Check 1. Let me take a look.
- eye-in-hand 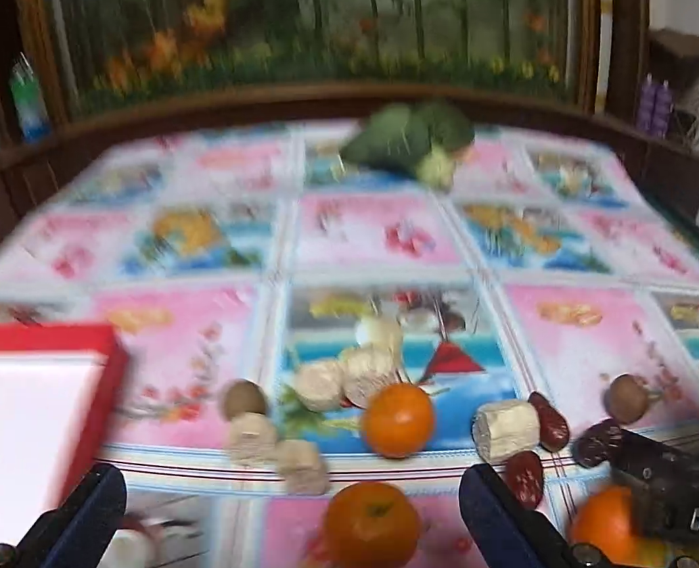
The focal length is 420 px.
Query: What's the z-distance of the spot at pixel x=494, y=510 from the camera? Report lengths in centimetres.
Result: 8.5
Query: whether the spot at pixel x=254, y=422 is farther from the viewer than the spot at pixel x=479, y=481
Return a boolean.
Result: True
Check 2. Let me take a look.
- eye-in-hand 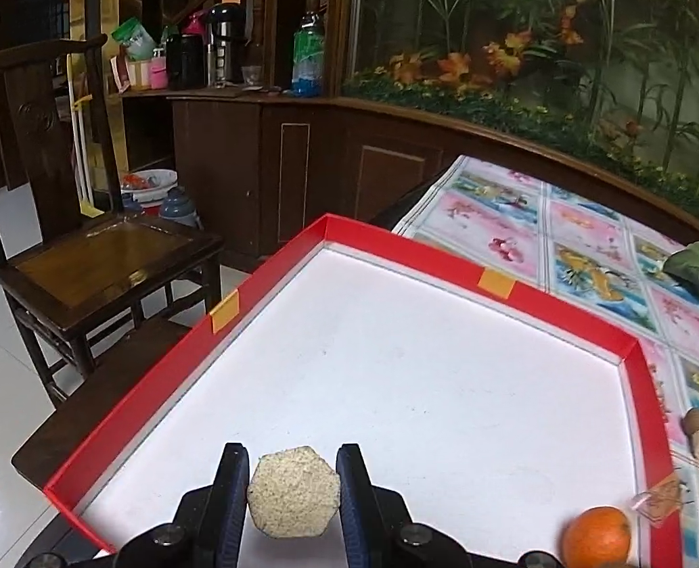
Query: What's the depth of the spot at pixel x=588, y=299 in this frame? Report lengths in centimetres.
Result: 35.4
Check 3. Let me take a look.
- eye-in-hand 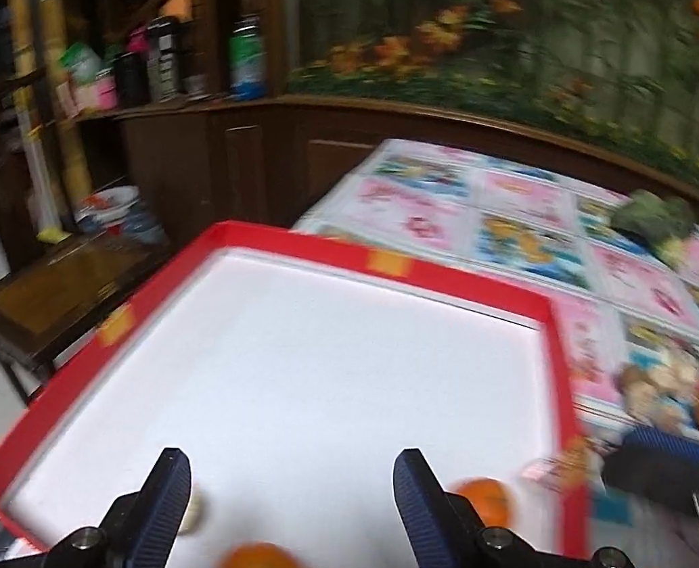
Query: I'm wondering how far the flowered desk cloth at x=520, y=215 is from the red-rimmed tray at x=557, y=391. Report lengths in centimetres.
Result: 31.7
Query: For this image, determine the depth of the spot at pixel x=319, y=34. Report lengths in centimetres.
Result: 128.4
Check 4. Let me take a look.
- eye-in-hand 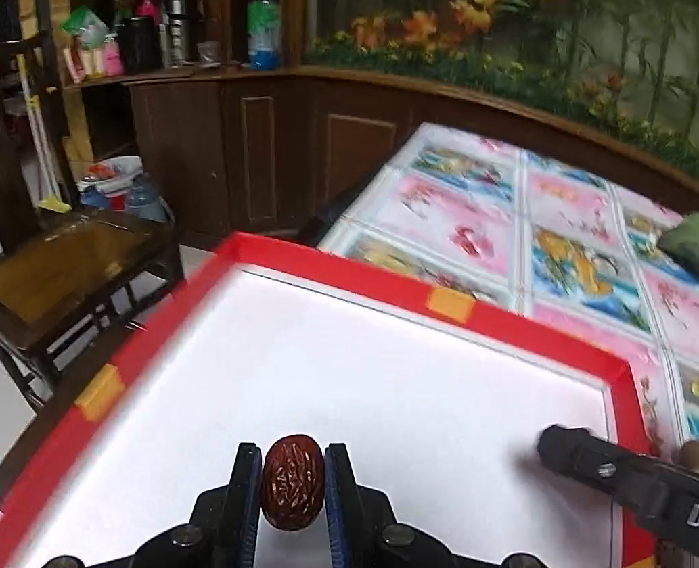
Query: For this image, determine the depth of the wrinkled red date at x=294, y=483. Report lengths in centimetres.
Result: 9.9
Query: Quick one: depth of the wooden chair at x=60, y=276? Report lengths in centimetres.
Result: 67.8
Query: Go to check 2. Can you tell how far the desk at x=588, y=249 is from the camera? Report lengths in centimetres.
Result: 47.0
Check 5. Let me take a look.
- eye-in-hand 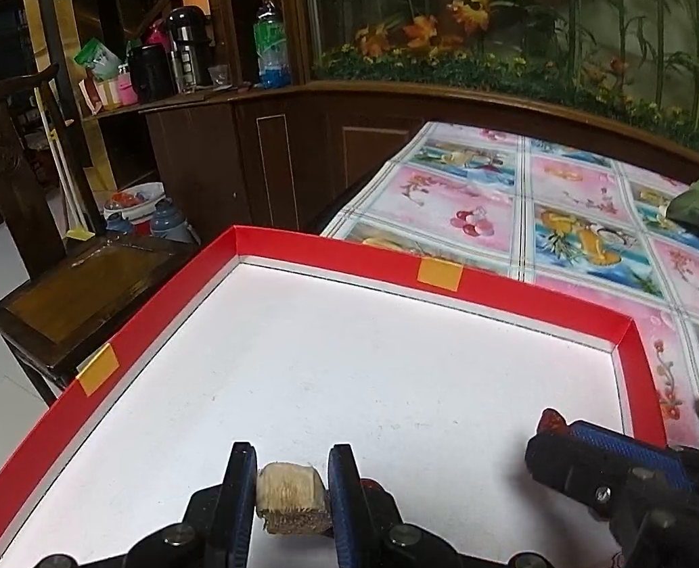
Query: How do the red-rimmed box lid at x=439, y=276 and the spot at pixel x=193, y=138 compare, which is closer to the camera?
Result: red-rimmed box lid at x=439, y=276
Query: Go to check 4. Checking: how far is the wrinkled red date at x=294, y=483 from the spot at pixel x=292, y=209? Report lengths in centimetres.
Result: 151.6
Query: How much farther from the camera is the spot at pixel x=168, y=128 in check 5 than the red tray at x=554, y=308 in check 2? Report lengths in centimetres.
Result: 109.5
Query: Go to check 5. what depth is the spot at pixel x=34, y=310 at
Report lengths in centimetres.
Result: 70.1
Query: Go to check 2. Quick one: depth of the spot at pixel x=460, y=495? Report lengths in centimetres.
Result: 16.0
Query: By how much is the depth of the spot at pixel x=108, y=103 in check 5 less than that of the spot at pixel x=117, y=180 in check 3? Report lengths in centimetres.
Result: 39.6
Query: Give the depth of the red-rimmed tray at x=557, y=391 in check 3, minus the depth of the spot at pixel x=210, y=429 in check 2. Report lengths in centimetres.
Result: 5.6
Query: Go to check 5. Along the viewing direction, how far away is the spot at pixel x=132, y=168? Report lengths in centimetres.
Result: 180.0
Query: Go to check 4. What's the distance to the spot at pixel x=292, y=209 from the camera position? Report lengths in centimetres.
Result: 156.4
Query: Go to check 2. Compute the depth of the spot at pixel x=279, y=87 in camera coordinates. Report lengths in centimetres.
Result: 140.9
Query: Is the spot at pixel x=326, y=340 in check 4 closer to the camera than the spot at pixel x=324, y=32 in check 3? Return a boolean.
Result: True
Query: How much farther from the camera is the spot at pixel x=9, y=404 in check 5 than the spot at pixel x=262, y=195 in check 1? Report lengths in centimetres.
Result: 67.7
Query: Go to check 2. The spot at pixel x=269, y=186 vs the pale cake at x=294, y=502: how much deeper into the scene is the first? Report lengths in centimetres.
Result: 138.1
